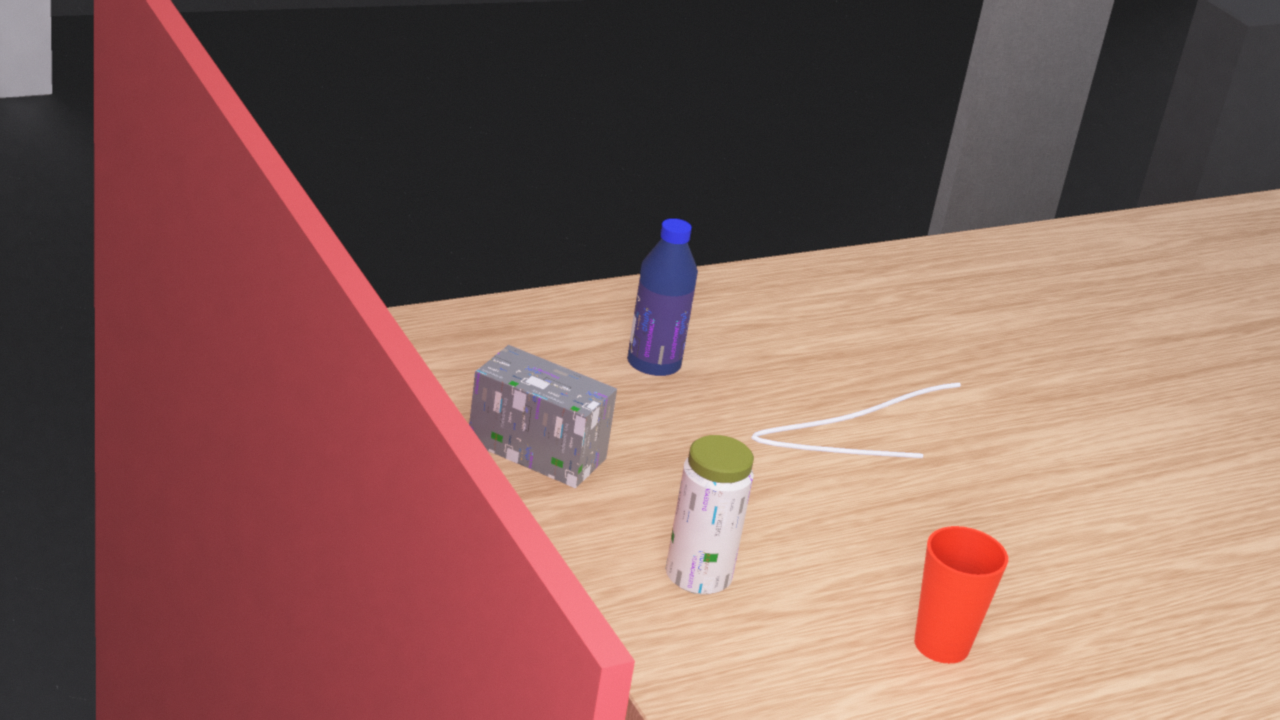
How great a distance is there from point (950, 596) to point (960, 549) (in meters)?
0.064

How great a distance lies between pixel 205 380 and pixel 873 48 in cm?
373.8

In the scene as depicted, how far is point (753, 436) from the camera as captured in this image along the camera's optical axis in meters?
2.124

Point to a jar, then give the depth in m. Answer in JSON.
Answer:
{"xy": [710, 514], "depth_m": 1.844}

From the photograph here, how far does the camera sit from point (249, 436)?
65.18 inches

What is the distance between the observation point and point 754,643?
185.0cm

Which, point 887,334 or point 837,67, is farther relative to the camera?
point 837,67

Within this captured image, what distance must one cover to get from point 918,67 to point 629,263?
1382 millimetres

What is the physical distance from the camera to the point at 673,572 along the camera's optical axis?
74.60 inches

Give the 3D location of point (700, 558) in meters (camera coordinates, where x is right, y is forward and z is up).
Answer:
(0.055, 1.870, -0.179)

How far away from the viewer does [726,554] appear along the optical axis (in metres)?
1.874

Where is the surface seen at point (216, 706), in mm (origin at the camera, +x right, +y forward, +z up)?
(-382, 1873, -313)

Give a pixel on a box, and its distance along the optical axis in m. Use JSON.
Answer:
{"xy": [542, 415], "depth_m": 1.992}

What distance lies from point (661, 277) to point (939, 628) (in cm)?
50.6

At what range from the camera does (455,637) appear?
4.268 feet

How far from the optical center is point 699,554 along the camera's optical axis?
1.868 metres

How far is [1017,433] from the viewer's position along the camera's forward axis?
2.206m

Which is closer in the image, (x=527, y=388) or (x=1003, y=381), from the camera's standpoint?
(x=527, y=388)

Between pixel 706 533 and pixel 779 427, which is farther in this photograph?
pixel 779 427
